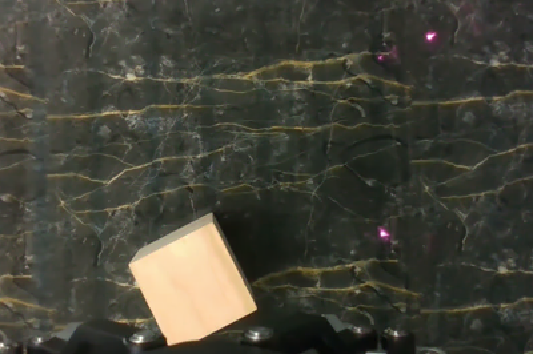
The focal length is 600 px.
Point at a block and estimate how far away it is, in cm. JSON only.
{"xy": [187, 272], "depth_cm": 37.0}
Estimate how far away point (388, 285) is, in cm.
43.3
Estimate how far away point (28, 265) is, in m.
0.428
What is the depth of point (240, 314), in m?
0.368
